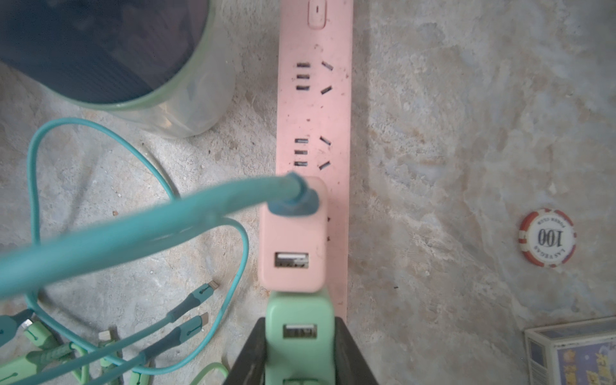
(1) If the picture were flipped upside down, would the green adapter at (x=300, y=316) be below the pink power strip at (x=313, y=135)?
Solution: no
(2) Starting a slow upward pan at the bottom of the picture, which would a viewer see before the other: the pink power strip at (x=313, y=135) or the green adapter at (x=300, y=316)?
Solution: the green adapter
